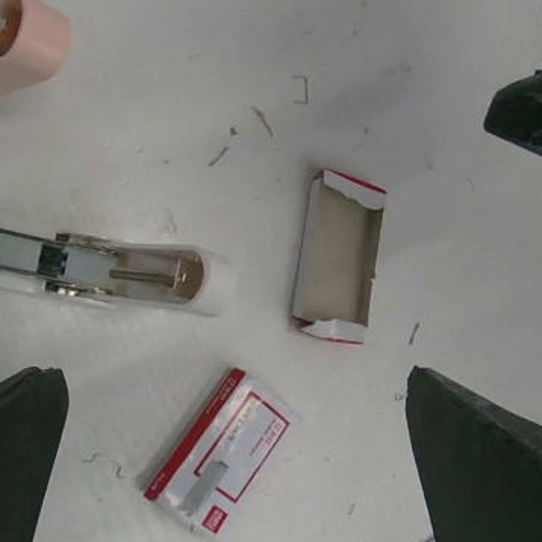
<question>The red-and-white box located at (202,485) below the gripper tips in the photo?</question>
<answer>Yes</answer>
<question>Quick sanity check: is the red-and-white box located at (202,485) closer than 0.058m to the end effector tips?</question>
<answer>No</answer>
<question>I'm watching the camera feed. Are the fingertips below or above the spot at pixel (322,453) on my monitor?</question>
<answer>Above</answer>
